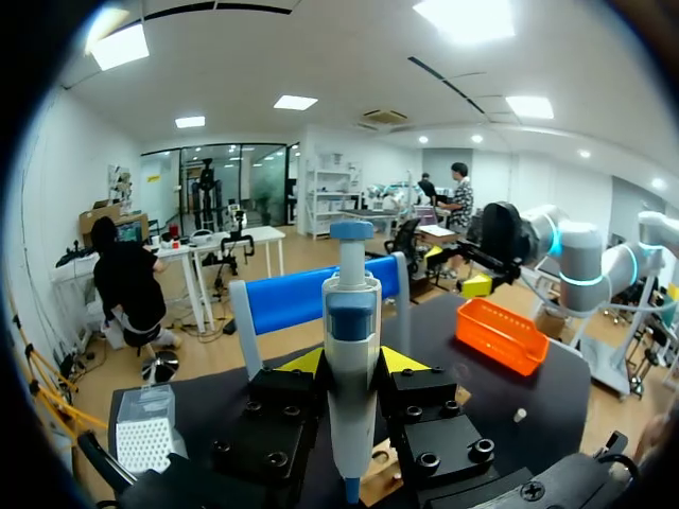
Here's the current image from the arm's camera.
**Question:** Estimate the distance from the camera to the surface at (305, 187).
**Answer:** Maybe 4.61 m.

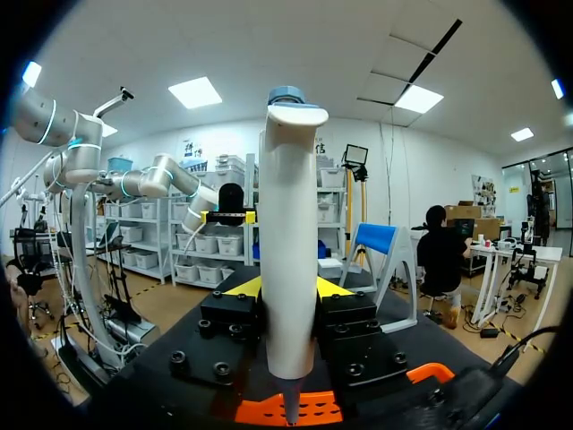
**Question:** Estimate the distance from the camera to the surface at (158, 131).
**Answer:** Maybe 2.81 m.

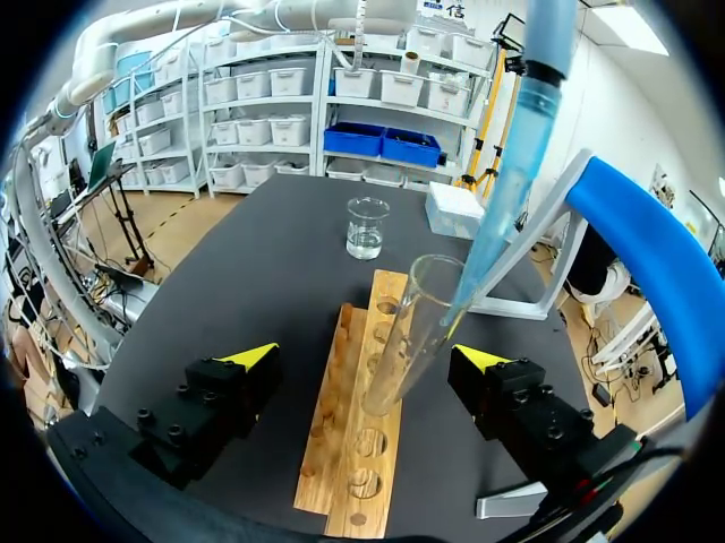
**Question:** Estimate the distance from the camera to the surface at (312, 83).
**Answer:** Maybe 1.46 m.

